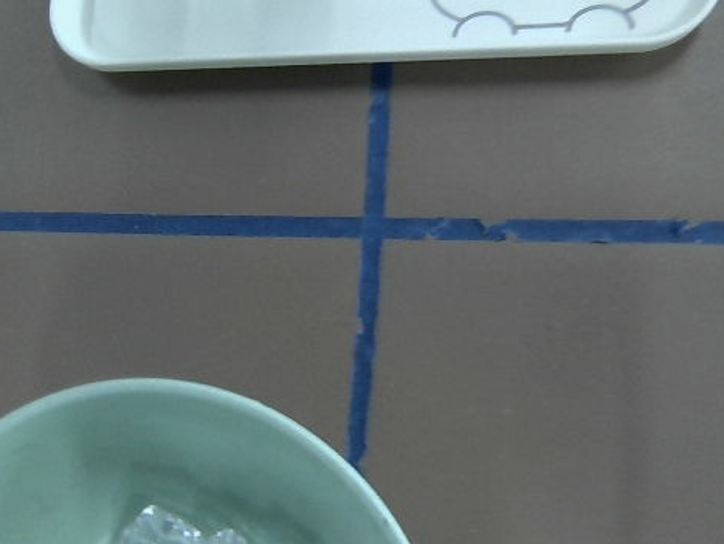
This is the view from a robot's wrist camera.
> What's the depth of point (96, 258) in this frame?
34.8 cm.
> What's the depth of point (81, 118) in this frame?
36.4 cm.
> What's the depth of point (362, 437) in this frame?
30.8 cm.
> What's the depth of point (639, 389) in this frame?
29.0 cm.
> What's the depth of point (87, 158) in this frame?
35.9 cm.
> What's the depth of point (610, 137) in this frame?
31.1 cm.
